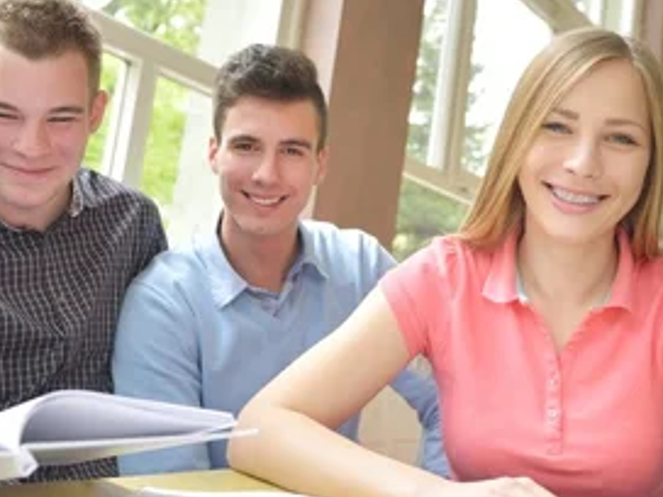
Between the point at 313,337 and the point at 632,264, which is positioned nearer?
the point at 632,264

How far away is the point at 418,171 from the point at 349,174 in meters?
0.82

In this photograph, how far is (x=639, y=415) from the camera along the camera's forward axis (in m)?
1.20

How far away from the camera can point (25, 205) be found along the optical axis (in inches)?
61.1

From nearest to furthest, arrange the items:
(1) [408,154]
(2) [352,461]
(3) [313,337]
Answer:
(2) [352,461] < (3) [313,337] < (1) [408,154]

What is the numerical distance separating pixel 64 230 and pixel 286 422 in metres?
0.66

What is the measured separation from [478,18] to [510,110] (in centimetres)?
294

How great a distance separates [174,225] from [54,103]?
1.31m

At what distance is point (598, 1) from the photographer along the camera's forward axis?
211 inches

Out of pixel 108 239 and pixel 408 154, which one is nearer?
pixel 108 239

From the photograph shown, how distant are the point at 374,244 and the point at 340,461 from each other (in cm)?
103

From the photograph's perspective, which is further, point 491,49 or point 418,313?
point 491,49

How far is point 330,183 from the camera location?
288cm

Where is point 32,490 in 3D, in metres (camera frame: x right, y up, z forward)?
(-0.25, -0.20, 0.88)

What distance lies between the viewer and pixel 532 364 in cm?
125

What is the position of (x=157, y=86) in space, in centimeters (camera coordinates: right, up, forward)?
(-44, 41, 259)

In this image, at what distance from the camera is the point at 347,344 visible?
49.5 inches

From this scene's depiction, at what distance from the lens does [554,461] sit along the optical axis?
47.0 inches

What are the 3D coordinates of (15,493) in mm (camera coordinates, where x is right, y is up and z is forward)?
(-255, -197, 861)

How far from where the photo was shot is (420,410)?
6.30 feet

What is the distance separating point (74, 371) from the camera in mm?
1602

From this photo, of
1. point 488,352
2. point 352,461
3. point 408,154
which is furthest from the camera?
point 408,154

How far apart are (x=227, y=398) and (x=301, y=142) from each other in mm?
485
